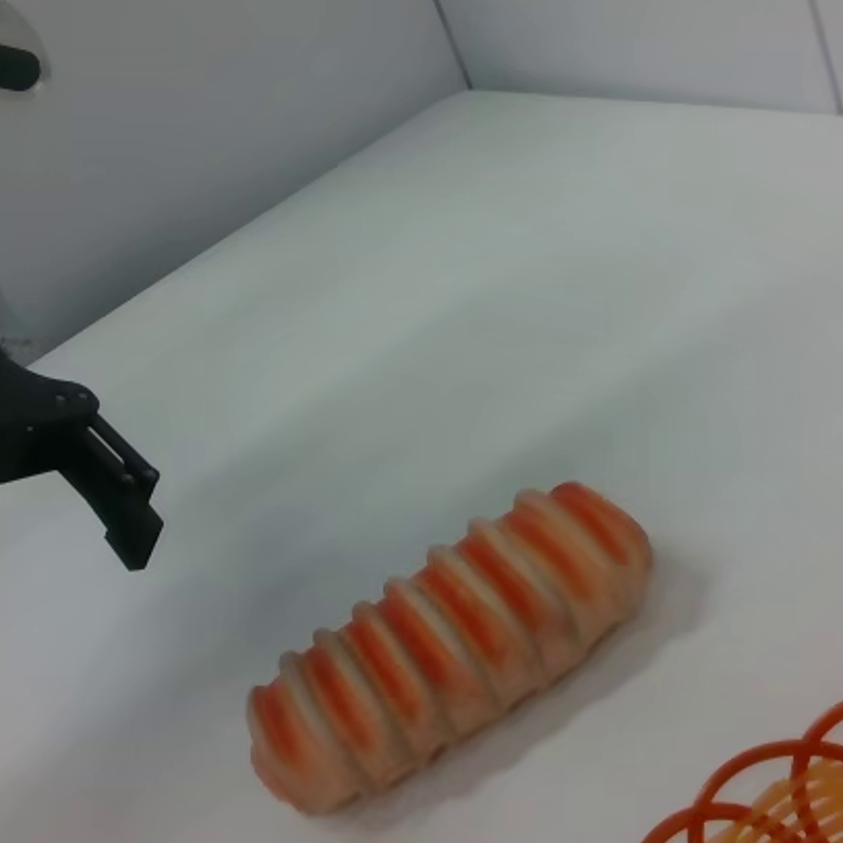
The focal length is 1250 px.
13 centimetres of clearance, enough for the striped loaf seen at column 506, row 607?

yes

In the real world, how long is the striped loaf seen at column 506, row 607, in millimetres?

155 millimetres

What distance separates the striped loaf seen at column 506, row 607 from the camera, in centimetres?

42.6 centimetres

